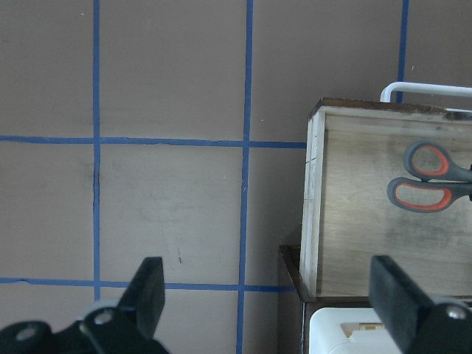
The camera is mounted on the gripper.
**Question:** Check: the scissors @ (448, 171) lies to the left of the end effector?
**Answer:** no

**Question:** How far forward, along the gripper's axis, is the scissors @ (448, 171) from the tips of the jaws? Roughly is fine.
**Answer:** 11 in

